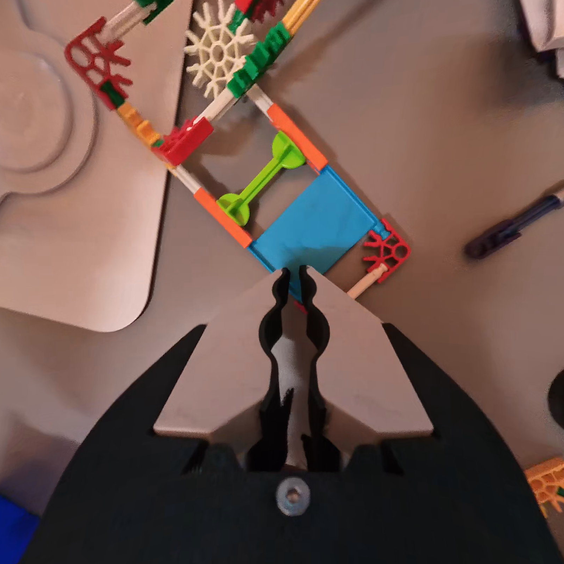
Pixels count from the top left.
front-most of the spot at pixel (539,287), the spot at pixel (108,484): the spot at pixel (108,484)
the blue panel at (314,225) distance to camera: 15.1 centimeters
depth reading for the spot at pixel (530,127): 13.7 centimeters
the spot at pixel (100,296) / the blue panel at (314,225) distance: 13.3 centimeters
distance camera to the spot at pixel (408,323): 14.9 centimeters
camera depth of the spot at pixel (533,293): 13.9 centimeters
